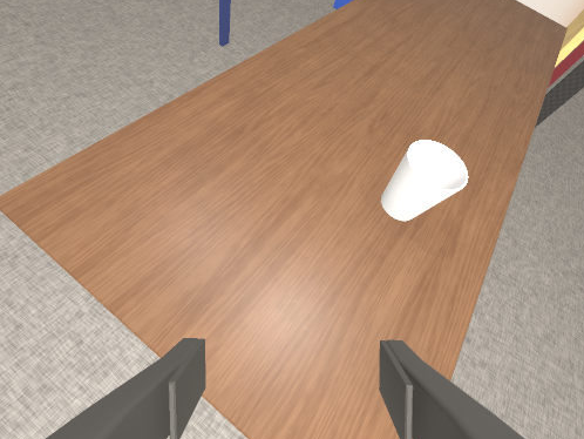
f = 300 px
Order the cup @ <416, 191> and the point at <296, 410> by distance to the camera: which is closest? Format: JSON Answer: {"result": "point at <296, 410>"}
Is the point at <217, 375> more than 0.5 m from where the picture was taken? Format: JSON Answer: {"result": false}
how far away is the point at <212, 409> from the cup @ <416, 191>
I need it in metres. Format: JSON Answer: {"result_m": 1.047}
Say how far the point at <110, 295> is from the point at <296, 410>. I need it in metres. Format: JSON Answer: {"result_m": 0.221}
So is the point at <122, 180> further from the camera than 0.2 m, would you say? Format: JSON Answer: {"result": true}
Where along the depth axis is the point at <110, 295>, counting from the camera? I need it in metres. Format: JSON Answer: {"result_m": 0.307}
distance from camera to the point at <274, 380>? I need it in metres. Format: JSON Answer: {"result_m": 0.302}
